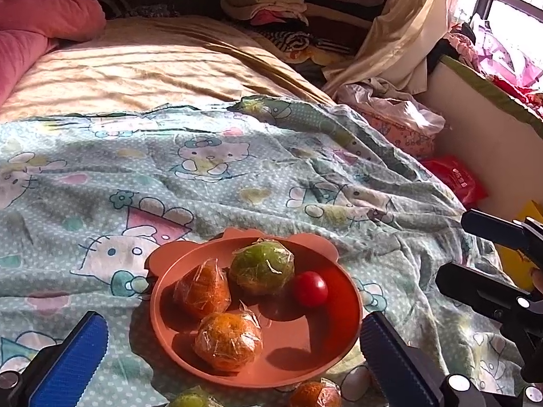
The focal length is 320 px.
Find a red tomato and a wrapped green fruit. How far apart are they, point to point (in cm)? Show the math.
Red tomato: pixel (310, 288), depth: about 23.7 cm
Wrapped green fruit: pixel (262, 260), depth: about 23.2 cm
Gap in the image plane: about 4.5 cm
Depth gap = 23.7 - 23.2 = 0.5 cm
Distance = sqrt(gap in the image plane^2 + depth gap^2) = sqrt(4.5^2 + 0.5^2) = 4.5 cm
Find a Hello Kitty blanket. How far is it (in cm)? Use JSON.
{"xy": [27, 222], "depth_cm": 23.9}
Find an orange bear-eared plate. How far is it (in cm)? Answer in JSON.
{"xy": [298, 348], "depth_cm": 21.8}
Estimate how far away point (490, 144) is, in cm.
110.2
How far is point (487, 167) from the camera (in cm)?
113.6
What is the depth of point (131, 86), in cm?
53.8
